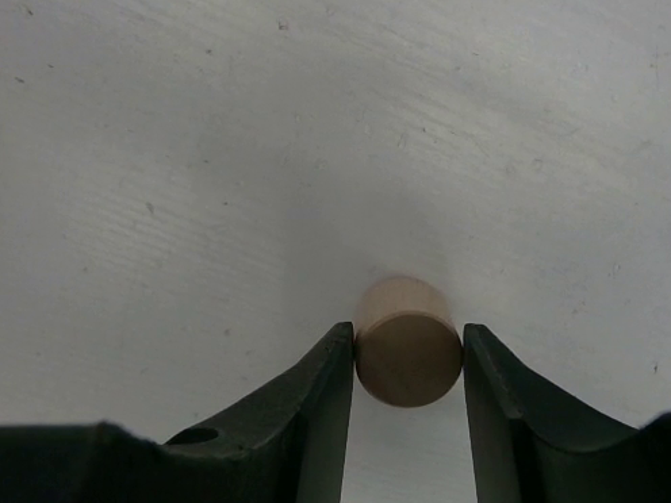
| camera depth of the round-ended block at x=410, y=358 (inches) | 5.5 |
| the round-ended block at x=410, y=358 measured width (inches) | 1.1 |
